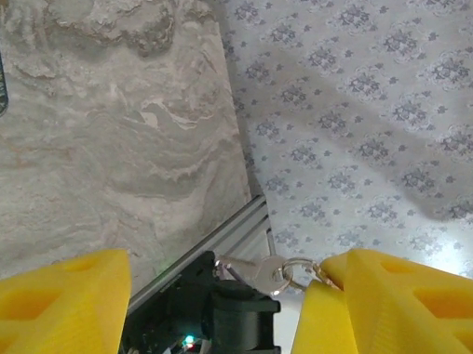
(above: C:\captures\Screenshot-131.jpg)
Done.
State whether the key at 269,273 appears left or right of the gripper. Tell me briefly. Going by the photo, right.
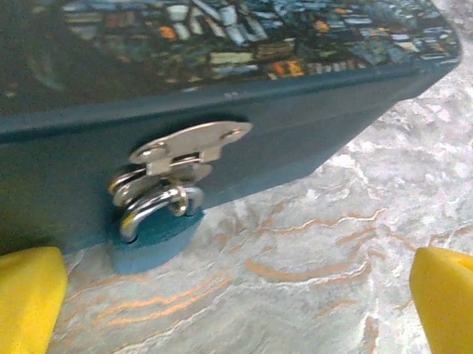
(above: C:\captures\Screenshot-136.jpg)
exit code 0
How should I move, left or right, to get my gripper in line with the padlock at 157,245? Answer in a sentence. I'm going with left.
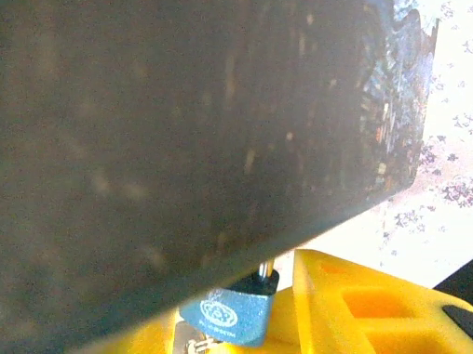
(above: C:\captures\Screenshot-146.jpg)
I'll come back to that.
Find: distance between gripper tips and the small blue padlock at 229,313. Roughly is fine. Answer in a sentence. Distance is 1 cm.
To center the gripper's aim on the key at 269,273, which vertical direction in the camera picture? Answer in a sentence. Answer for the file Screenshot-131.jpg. Nudge it down.
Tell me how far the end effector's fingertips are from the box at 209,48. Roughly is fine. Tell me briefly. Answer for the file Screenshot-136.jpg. Roughly 6 cm.
